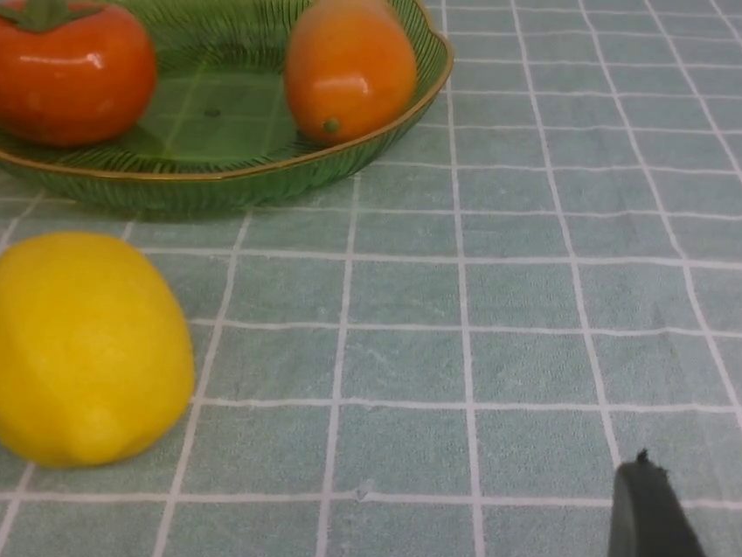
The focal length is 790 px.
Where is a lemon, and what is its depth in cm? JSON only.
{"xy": [75, 342], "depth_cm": 23.1}
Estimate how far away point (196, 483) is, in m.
0.257
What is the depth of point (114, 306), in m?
0.241
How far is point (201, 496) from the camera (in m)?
0.253
